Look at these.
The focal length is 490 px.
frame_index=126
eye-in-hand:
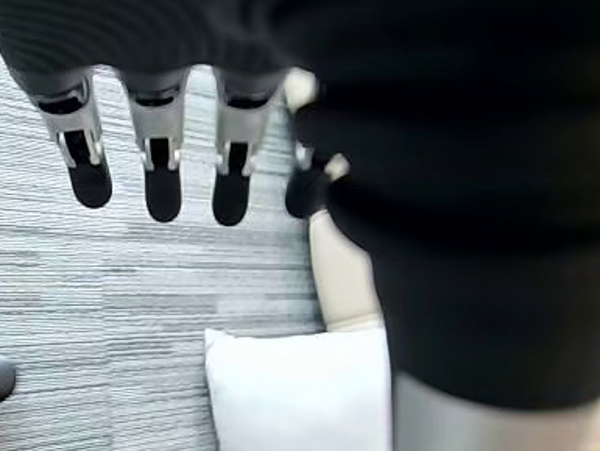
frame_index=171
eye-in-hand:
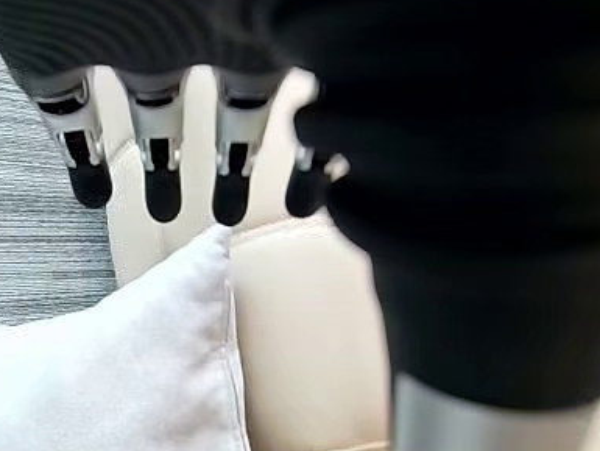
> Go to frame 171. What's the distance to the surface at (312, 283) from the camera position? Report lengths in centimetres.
37.6 cm
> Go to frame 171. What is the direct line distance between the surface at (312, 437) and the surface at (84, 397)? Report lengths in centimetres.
17.4 cm
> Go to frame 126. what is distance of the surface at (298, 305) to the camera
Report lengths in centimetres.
85.1 cm
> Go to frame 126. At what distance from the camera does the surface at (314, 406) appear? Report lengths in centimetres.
59.2 cm
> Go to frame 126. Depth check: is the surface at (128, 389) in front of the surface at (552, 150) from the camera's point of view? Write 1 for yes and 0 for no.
0
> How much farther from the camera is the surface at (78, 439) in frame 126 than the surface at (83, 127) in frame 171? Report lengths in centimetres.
41.2 cm
